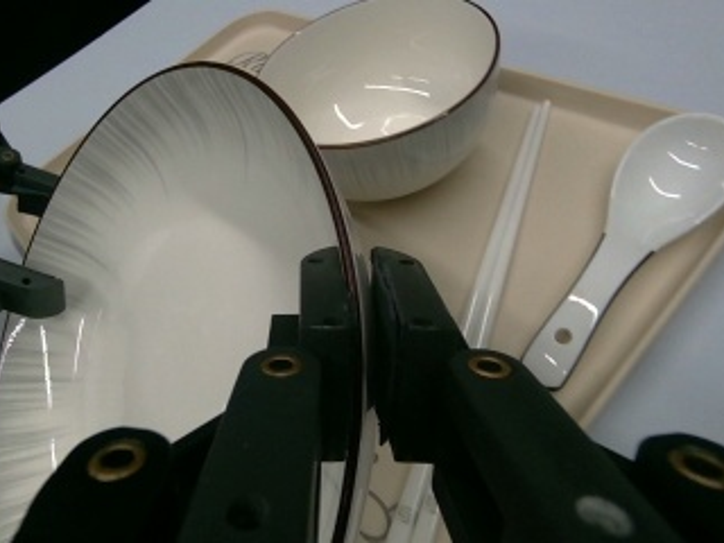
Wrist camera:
[request] For the point at x=523, y=281 and the point at x=446, y=46, whose distance to the camera is larger?
[reply] The farther one is the point at x=446, y=46.
[request] whats closer to the camera the point at x=716, y=50 or the point at x=433, y=272
[reply] Should be the point at x=433, y=272.
[request] Does the point at x=313, y=93 appear closer to the camera than the point at x=625, y=299 in this picture? Reply YES or NO.
[reply] NO.
[request] Report the point-to-point distance between the point at x=424, y=213 and the point at x=446, y=46.
[reply] I'd say 8.7 centimetres.
